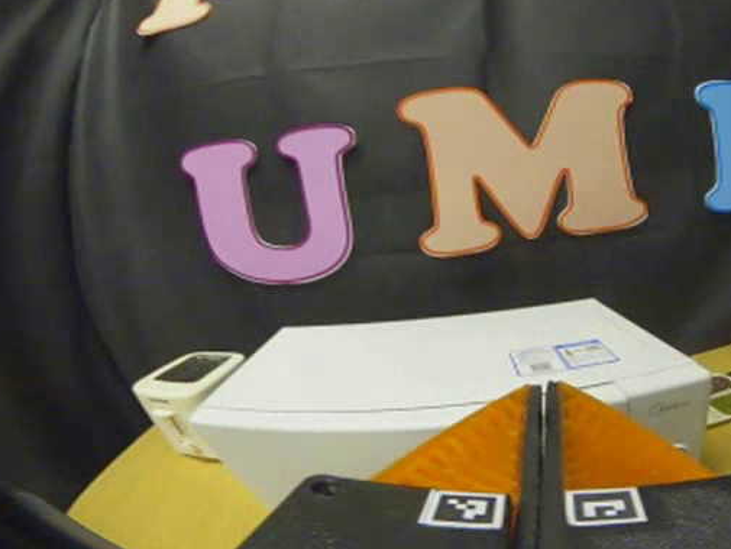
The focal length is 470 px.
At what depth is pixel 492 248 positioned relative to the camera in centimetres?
50.4

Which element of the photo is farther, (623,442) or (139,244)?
(139,244)

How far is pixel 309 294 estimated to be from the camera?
56.4 centimetres

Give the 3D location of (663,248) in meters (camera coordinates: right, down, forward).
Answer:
(0.351, -0.028, 0.466)

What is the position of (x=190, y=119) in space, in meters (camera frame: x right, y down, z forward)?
(-0.241, -0.205, 0.538)

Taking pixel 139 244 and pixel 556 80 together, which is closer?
pixel 556 80

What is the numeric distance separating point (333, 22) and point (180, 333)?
0.499 metres

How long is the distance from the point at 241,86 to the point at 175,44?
132 mm

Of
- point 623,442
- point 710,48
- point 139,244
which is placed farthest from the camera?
point 139,244

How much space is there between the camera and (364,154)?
507 millimetres

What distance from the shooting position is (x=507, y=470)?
0.069 metres

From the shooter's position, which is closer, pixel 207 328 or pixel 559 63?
pixel 559 63

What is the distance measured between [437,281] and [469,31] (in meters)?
0.331

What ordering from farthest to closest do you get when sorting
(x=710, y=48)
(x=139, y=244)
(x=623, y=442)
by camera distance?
1. (x=139, y=244)
2. (x=710, y=48)
3. (x=623, y=442)

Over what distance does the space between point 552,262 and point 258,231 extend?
0.356 m

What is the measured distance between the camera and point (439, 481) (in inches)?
2.72

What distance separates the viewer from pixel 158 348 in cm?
64.4

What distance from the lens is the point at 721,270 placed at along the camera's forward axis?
0.454 metres

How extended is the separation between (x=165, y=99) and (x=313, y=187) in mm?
257

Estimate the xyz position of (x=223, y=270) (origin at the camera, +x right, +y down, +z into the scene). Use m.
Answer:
(-0.187, -0.001, 0.586)

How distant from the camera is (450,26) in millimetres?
449

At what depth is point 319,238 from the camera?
0.542 metres

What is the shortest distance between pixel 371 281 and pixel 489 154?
0.215 m
